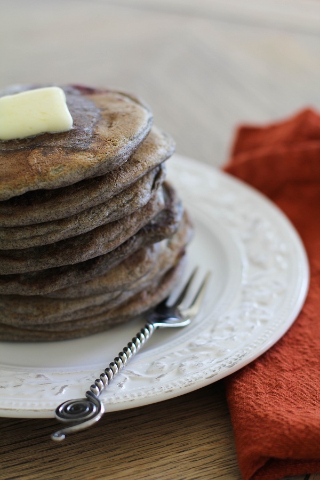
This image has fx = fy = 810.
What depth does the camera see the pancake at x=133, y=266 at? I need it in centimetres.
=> 38.4 cm
